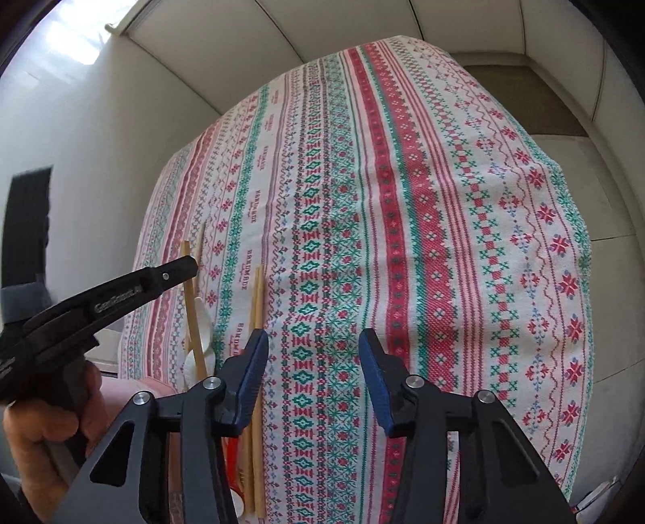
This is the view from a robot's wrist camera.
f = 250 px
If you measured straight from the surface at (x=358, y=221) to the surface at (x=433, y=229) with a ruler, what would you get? 6 cm
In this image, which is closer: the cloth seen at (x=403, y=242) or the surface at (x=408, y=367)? The surface at (x=408, y=367)
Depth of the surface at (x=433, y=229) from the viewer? 15 cm
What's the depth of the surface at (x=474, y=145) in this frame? 15 cm
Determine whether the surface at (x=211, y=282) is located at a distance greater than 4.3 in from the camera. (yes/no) Yes
